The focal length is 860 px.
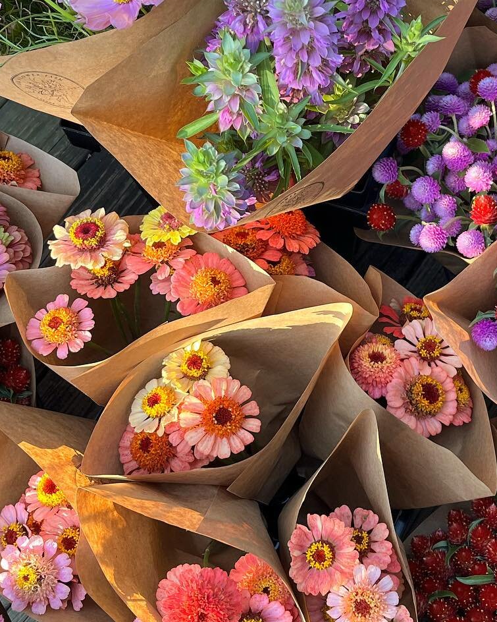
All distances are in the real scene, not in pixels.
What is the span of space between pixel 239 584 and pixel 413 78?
1.53ft

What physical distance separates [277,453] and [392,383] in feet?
0.42

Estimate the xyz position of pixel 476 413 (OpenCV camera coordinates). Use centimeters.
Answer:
(22, 10, 84)

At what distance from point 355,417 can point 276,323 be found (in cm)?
11

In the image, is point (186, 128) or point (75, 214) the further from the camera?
point (75, 214)

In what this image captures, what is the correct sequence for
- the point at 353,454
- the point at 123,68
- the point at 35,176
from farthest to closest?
1. the point at 35,176
2. the point at 353,454
3. the point at 123,68

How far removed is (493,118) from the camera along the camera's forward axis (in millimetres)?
880

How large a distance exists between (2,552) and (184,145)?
41 centimetres

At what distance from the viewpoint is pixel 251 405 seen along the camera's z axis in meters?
0.81

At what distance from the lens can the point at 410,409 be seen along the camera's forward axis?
2.76ft

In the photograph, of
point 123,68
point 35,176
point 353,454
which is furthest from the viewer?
point 35,176

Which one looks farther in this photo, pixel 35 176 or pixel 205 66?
pixel 35 176

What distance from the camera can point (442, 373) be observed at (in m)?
0.84

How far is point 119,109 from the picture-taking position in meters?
0.72

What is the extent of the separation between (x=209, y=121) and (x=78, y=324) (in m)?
0.25

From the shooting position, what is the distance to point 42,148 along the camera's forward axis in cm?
118

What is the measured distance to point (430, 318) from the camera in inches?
34.5

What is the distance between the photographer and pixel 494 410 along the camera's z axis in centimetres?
96

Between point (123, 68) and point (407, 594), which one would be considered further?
point (407, 594)

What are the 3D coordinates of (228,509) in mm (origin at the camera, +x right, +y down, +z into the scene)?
(-17, 170, 772)

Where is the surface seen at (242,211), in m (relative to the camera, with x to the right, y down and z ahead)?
(-0.01, -0.09, 0.79)

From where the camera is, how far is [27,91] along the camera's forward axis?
81 centimetres

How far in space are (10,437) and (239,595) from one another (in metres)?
0.25
